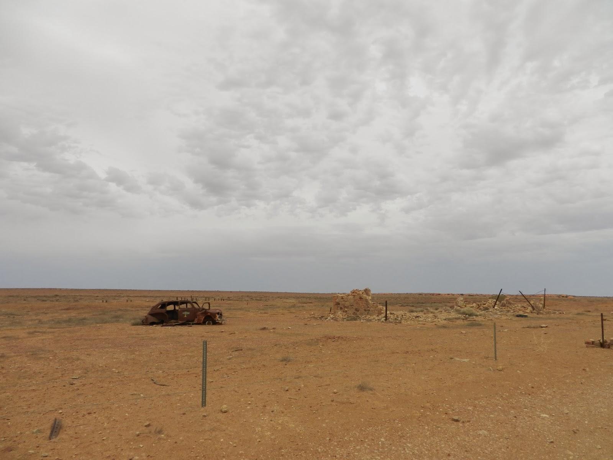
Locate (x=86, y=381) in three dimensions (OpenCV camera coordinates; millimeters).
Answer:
(-5598, 3837, 10414)

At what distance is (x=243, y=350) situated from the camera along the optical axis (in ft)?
50.0

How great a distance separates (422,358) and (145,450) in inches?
380

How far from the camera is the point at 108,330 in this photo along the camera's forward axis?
21.7 meters

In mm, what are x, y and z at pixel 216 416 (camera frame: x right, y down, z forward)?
(-1686, 3506, 7699)

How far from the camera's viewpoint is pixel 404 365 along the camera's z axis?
12.5 m

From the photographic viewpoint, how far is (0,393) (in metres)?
9.20

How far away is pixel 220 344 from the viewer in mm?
16734

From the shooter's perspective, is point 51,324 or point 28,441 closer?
point 28,441

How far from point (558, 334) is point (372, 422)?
17.3 meters

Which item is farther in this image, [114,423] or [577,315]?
[577,315]

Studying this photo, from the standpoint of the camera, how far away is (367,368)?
12.0 m

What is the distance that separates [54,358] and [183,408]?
25.3 feet

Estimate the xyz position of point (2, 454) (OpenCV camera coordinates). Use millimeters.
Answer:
(-4559, 3360, 6145)

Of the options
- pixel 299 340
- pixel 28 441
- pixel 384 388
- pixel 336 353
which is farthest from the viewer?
pixel 299 340

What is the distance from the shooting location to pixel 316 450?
647 cm

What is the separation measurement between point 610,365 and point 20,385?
16881mm

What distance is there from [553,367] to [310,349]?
8040 millimetres

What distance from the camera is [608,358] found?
14109mm

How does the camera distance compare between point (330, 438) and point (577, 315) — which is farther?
point (577, 315)

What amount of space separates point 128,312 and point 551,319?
34.8 meters

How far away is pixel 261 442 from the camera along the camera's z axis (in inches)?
266

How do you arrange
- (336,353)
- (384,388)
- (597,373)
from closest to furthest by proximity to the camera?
1. (384,388)
2. (597,373)
3. (336,353)
